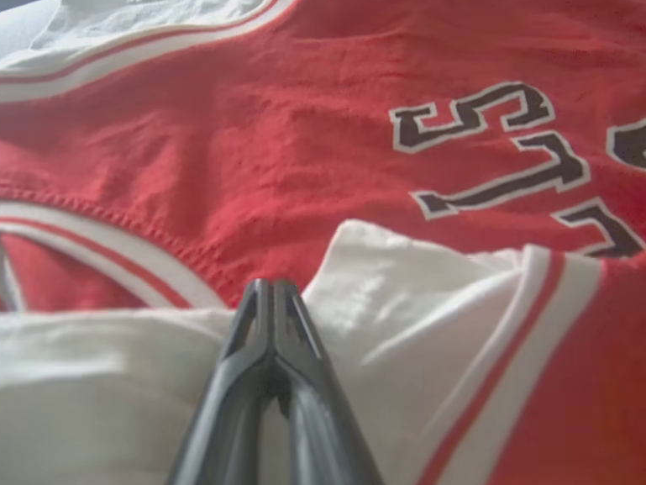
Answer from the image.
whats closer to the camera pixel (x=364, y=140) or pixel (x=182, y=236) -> Pixel (x=182, y=236).
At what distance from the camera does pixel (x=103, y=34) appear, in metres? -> About 0.202 m.
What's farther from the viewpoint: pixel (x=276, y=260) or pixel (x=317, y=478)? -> Pixel (x=276, y=260).
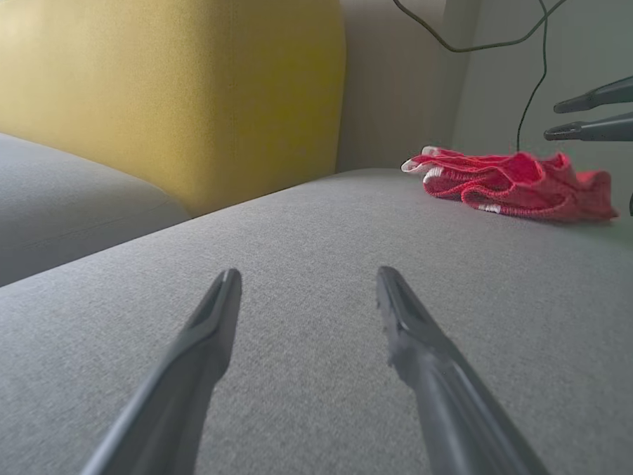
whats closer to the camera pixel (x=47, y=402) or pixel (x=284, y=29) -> Pixel (x=47, y=402).
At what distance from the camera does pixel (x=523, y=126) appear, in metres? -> About 0.728 m.
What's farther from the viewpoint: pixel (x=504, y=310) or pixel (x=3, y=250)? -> Pixel (x=3, y=250).
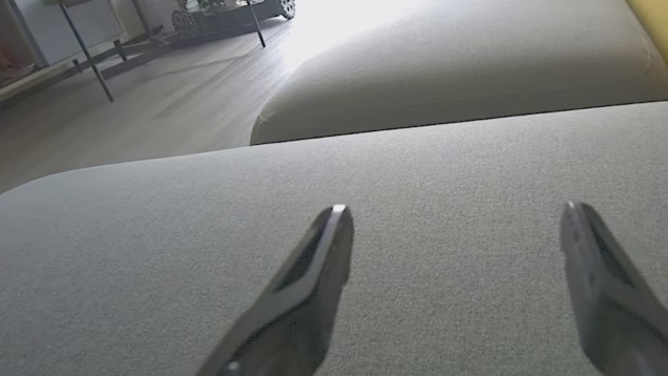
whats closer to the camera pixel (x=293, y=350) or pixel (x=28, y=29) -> Pixel (x=293, y=350).
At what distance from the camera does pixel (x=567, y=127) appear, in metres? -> About 0.384 m.
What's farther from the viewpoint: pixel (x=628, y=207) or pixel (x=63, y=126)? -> Pixel (x=63, y=126).
